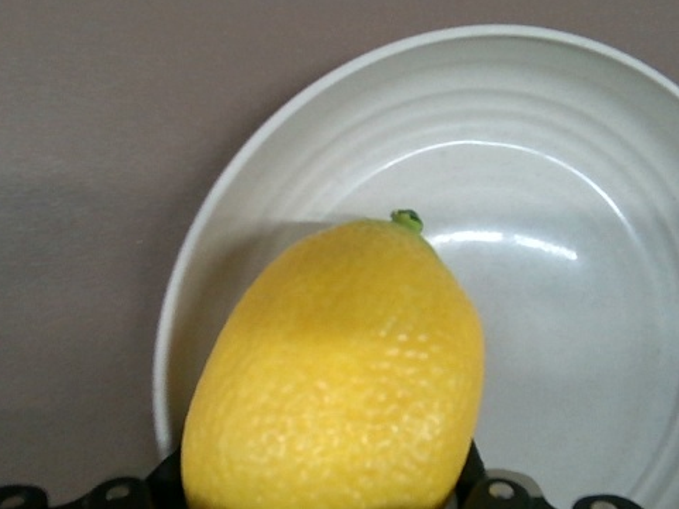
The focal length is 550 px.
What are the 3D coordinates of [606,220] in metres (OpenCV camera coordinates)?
(0.087, -0.011, 0.174)

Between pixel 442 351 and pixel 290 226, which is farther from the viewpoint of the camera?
pixel 290 226

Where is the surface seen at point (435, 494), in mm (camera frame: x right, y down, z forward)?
(19, 47, 106)

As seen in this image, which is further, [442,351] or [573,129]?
[573,129]

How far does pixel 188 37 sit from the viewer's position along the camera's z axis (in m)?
0.160

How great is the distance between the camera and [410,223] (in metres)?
0.164

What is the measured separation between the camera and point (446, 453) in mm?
107

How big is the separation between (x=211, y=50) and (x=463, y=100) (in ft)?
0.249

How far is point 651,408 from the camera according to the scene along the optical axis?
17.9cm

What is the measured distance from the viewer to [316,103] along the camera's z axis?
5.67 inches

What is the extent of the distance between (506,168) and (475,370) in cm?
7.8

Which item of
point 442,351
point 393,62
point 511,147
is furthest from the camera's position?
point 511,147

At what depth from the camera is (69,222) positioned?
160mm

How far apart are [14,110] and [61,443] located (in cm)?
9.6

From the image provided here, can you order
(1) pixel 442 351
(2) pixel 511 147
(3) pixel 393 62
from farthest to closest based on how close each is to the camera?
(2) pixel 511 147, (3) pixel 393 62, (1) pixel 442 351

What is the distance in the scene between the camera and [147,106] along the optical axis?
0.160 m

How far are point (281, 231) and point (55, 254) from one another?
2.55 inches

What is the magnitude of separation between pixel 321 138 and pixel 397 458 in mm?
89

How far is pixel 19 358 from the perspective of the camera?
6.35 inches

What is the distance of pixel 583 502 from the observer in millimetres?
110

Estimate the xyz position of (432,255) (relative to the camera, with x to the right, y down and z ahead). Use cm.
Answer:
(2.2, 0.0, 12.8)
